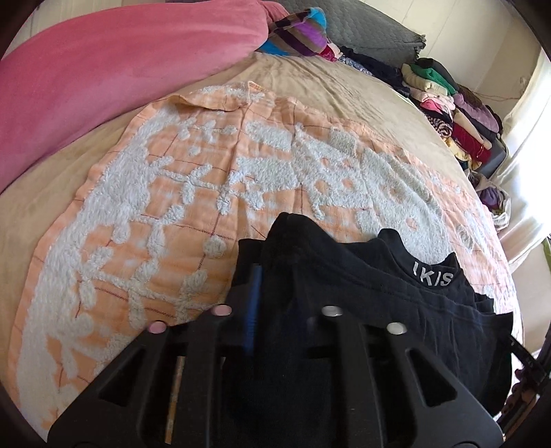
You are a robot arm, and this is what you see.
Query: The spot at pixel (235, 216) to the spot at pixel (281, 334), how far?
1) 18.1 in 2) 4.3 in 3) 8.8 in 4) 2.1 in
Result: 2) 4.3 in
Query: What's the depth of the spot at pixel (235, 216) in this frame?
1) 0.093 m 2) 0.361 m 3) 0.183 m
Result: 3) 0.183 m
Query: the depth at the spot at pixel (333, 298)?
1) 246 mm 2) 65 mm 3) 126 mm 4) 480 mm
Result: 3) 126 mm
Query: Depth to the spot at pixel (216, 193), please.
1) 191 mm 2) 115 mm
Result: 1) 191 mm
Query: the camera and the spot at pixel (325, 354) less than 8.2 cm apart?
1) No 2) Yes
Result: 2) Yes
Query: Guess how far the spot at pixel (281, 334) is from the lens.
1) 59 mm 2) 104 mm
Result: 2) 104 mm
